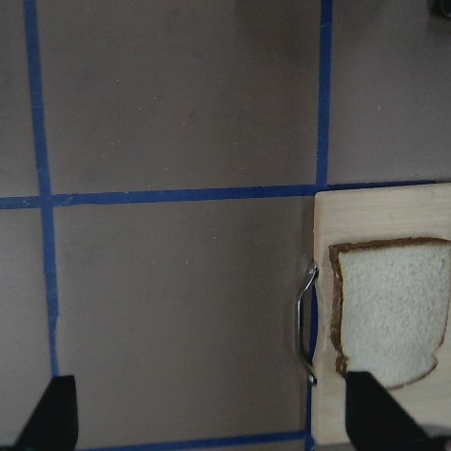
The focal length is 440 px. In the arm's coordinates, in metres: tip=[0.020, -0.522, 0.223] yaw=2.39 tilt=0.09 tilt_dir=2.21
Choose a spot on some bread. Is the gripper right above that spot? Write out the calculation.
Bread: pixel (392, 284)
Spot straight below the gripper: (167, 256)
Error right in the image ≈ 0.192 m
Error up in the image ≈ -0.026 m
Image right, in the arm's axes = (cos(yaw), sin(yaw)) = (cos(2.39), sin(2.39)) = (-0.731, 0.683)
Image up, in the arm's axes = (-sin(yaw), cos(yaw)) = (-0.683, -0.731)
Move = error right · image right + error up · image up = 0.192 · (-0.731, 0.683) + (-0.026) · (-0.683, -0.731) = (-0.123, 0.150) m
Target = tip + move = (0.020, -0.522) + (-0.123, 0.150) = (-0.103, -0.372) m
Length of the move = √((-0.123)² + 0.150²) = 0.194 m
Lined up (within 0.02 m)? 0.194 ≥ 0.02, so no
